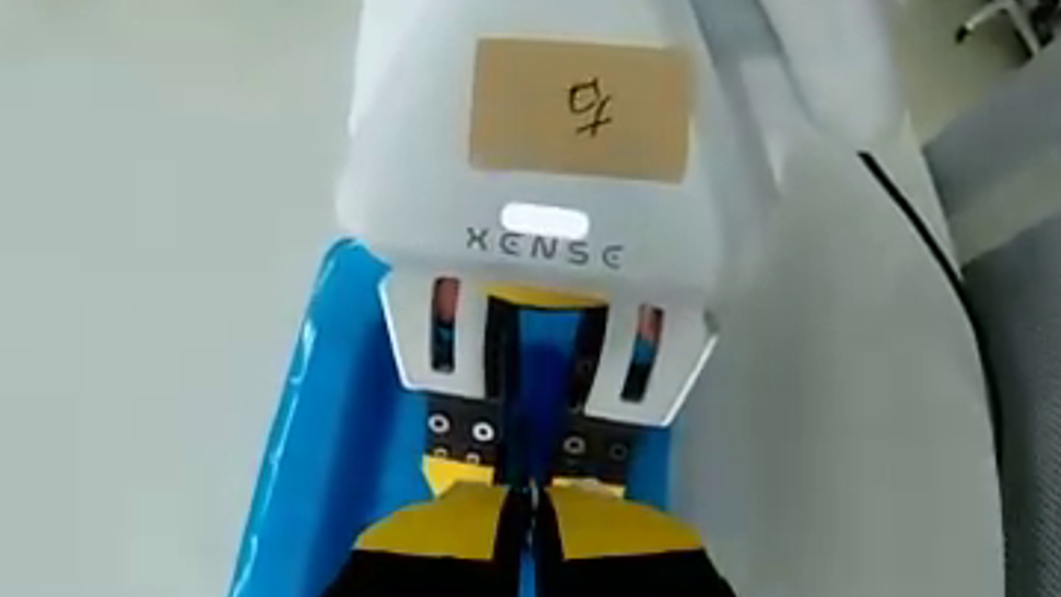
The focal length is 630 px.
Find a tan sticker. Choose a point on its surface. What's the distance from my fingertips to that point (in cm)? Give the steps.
Where the fingertips would meet: pixel (542, 501), depth ≈ 11.6 cm
Tan sticker: pixel (560, 107), depth ≈ 6.9 cm
Ahead = object depth − fingertip depth = 6.9 − 11.6 = -4.7 cm
Right of the fingertips ≈ 0.0 cm
Down from the fingertips ≈ -7.0 cm
Distance = √(ahead² + right² + down²) = √((-4.7)² + 0.0² + (-7.0)²) = 8.4 cm
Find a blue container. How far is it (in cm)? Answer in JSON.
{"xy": [350, 427], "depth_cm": 21.8}
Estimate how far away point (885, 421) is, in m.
0.232
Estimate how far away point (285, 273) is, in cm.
26.3
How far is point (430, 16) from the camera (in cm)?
7.4
